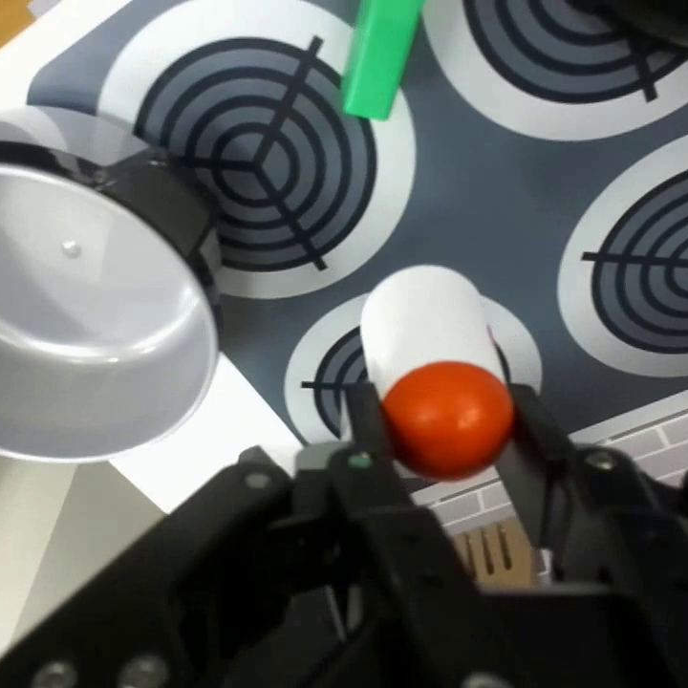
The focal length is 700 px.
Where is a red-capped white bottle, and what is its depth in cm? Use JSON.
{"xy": [426, 324], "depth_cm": 16.9}
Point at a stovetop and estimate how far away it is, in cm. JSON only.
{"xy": [489, 205], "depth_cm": 26.7}
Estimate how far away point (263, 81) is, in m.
0.241
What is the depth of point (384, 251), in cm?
28.0
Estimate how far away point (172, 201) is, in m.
0.214
